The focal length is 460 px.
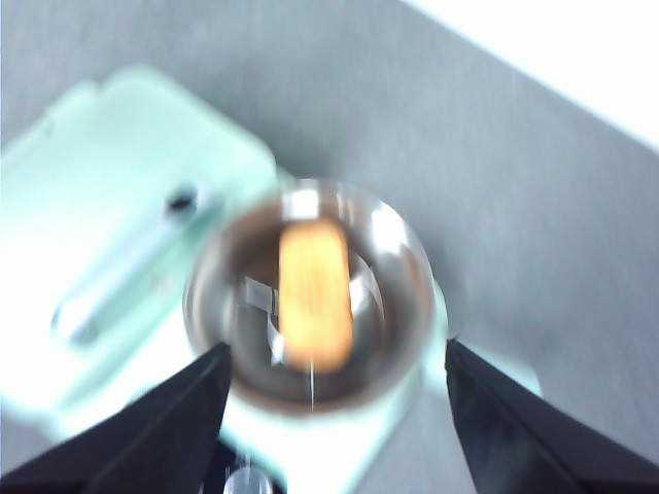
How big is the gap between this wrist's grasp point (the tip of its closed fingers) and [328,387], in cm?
17.7

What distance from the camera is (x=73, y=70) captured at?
19.01 inches

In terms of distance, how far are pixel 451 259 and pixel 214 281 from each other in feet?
0.794

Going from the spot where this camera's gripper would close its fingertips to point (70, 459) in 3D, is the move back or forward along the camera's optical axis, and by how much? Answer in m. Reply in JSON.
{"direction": "back", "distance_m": 0.052}

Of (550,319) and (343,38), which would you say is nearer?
(550,319)

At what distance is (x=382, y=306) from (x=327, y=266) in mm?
54

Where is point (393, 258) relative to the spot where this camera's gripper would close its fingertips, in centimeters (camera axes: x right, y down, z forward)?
(3.5, -2.1, 17.0)

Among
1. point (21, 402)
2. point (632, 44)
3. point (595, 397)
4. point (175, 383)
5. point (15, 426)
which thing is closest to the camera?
point (175, 383)

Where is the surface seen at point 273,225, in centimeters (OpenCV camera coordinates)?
(-4.2, -1.2, 29.9)

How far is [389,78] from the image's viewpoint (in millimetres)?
518

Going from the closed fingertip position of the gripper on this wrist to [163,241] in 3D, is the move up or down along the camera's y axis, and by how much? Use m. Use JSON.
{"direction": "up", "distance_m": 0.032}

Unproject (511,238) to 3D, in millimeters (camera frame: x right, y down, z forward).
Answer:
(173, -7, 463)

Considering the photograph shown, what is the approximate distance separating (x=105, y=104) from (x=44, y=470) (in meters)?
0.360

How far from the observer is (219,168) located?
1.162 feet

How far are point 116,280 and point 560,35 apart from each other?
48.5 cm

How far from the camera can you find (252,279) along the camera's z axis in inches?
12.82

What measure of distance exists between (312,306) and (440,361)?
0.606 ft

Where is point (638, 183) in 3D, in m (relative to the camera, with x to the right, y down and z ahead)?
(0.322, -0.066, 0.499)

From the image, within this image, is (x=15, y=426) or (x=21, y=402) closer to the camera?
(x=21, y=402)

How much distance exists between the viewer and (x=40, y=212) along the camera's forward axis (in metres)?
0.335

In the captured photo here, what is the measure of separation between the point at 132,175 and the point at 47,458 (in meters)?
0.308

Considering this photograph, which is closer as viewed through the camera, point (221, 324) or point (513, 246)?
point (221, 324)

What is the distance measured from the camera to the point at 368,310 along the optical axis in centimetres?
32.1

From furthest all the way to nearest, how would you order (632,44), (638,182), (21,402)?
(638,182)
(632,44)
(21,402)

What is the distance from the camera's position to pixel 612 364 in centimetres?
42.8

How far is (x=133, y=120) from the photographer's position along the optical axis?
364 millimetres

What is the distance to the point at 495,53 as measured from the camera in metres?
0.543
